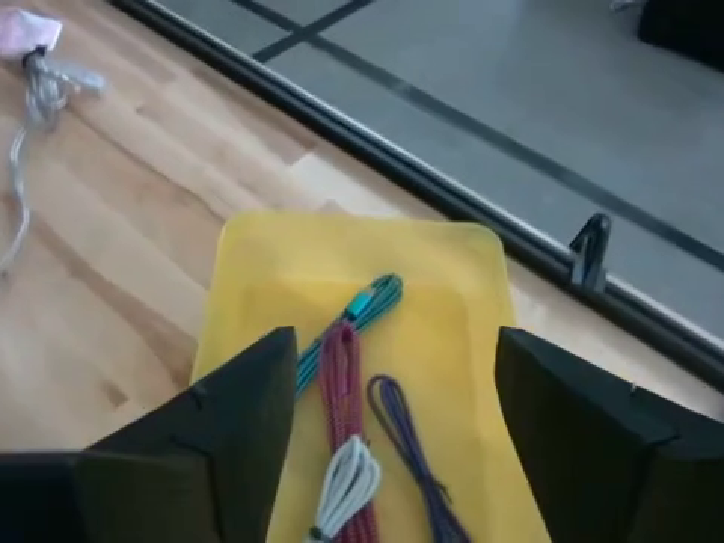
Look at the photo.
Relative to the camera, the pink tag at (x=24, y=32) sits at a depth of 18.4 inches.
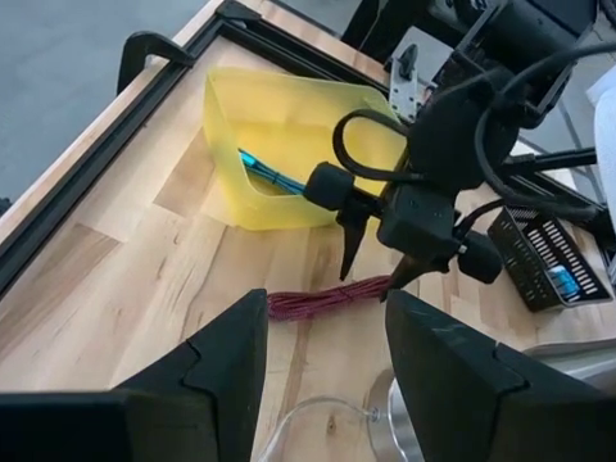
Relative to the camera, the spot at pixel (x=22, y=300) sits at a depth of 12.5 inches.
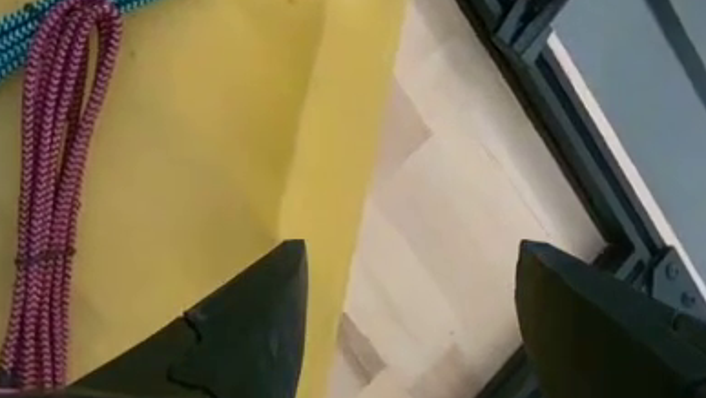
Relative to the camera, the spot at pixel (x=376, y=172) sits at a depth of 11.0 inches.
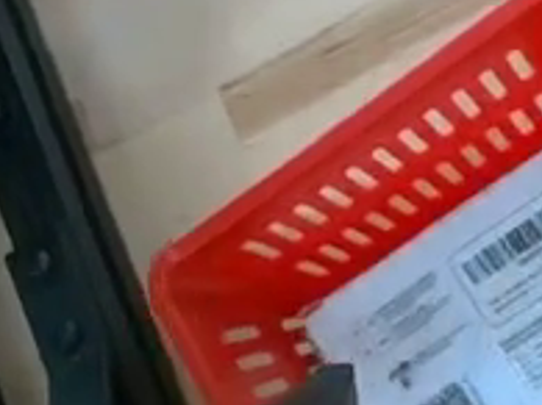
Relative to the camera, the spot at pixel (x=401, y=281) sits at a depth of 8.8 inches.
